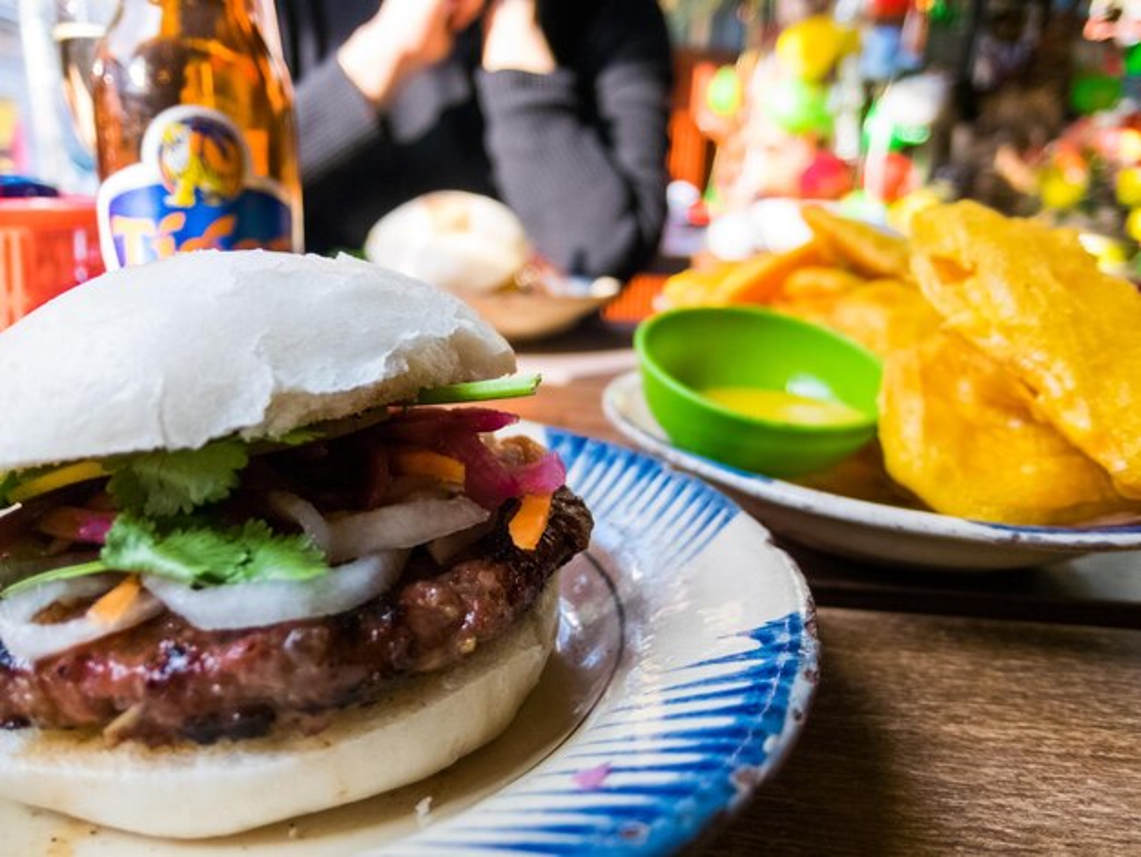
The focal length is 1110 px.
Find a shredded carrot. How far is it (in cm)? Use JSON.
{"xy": [55, 480], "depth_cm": 21.3}
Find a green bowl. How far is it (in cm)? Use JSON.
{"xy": [760, 367], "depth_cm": 37.6}
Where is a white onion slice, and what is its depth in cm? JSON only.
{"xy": [281, 595], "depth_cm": 20.0}
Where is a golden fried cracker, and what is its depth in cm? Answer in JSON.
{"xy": [983, 442], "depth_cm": 29.5}
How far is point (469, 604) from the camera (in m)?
0.212
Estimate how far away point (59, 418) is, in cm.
20.0
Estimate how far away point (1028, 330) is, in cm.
28.4
